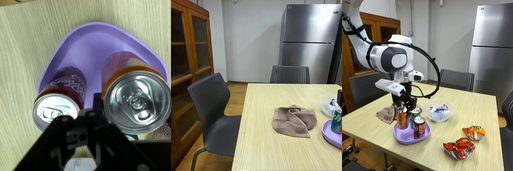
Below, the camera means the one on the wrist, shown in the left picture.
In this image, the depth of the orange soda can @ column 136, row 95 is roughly fourteen centimetres.
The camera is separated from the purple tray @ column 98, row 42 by twenty-seven centimetres.
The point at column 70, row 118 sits twelve centimetres from the camera.
